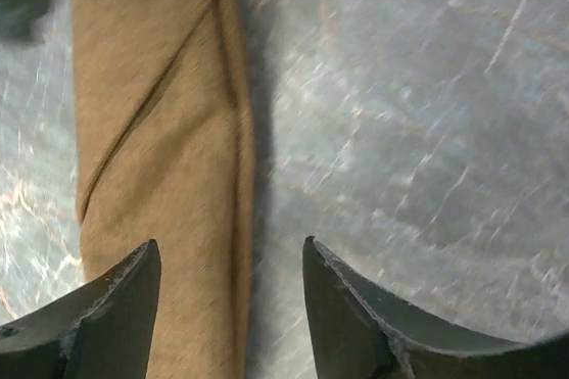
Query: Is the brown cloth napkin at (163, 116) positioned less than 0.07 m from the arm's fingertips?
Result: yes
